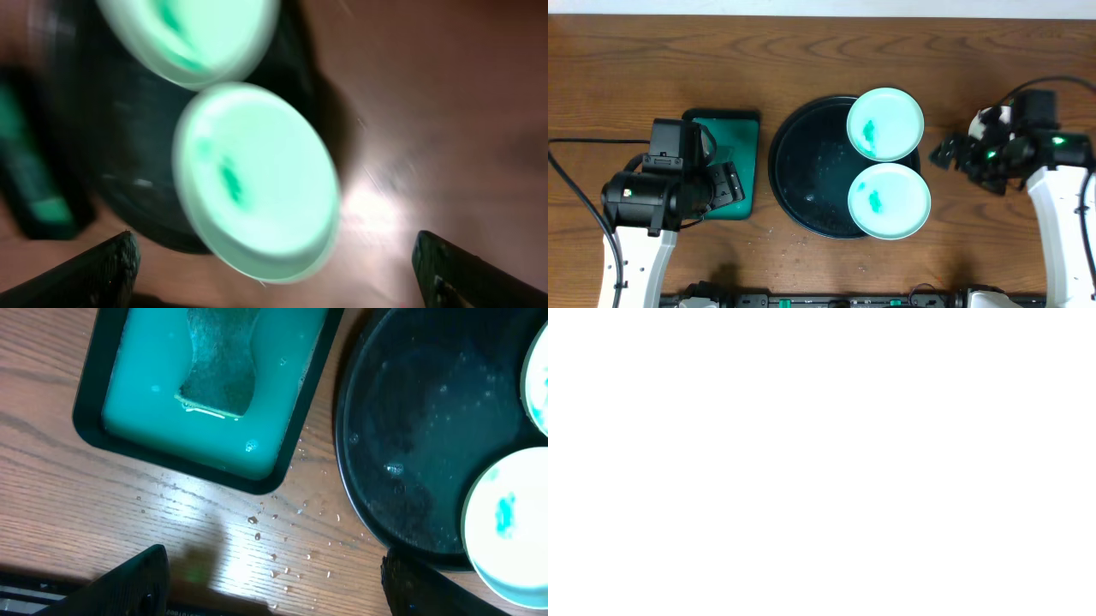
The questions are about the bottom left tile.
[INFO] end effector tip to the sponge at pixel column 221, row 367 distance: 19cm
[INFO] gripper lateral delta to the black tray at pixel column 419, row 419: Right: 16cm
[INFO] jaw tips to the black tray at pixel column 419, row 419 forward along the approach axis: 23cm
